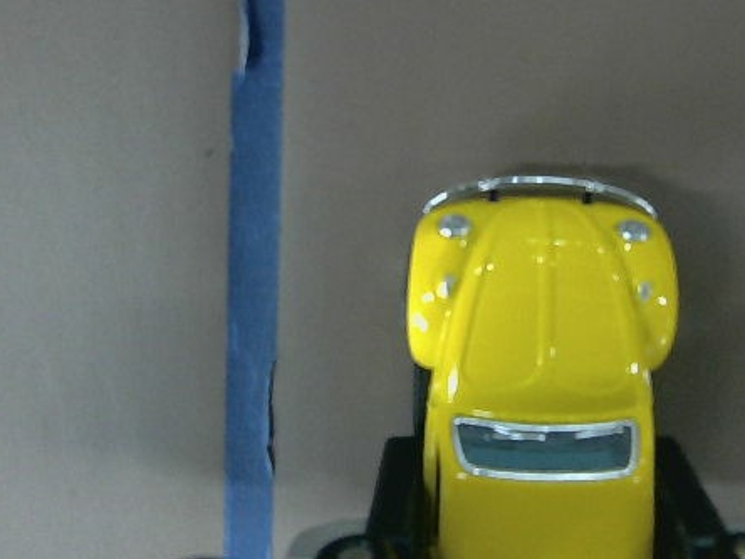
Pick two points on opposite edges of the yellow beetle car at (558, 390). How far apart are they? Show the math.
Actual span ≈ 3.7 cm
Edge pixels: (427, 390), (650, 390)
Span in the image = 650 - 427 = 223 px
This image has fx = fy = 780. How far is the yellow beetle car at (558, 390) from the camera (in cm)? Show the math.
Depth = focal length × actual span / span in the image = 780 × 3.7 / 223 = 12.9 cm
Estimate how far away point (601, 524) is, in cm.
12.3
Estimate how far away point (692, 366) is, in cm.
15.9
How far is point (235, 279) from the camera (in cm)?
15.6
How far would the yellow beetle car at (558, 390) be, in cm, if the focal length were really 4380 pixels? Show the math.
Depth = focal length × actual span / span in the image = 4380 × 3.7 / 223 = 72.7 cm
